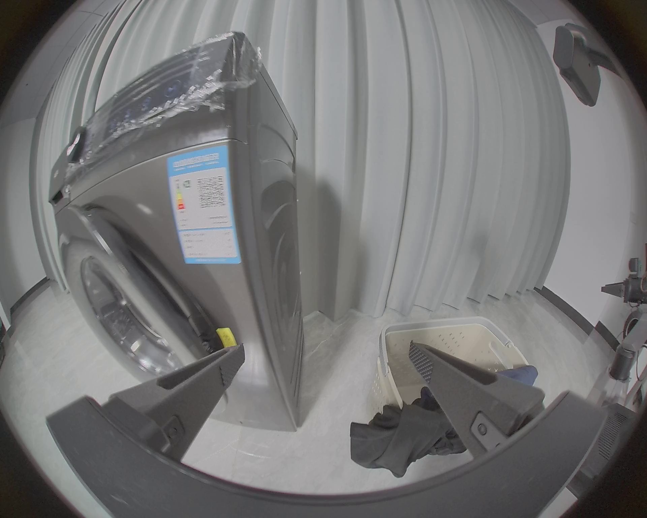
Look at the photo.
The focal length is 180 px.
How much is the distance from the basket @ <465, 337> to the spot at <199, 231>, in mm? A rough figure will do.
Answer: 688 mm.
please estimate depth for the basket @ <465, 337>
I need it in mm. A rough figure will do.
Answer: 428 mm.
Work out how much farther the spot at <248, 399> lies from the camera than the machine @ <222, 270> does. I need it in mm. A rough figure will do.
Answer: 123 mm.
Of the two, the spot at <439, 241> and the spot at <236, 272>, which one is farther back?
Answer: The spot at <439, 241>.
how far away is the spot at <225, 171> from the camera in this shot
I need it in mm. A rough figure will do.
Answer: 127 mm.
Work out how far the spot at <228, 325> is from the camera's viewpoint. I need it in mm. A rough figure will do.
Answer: 198 mm.
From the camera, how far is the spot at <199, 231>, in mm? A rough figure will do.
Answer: 147 mm.
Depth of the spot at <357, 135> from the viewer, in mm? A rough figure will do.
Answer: 581 mm.
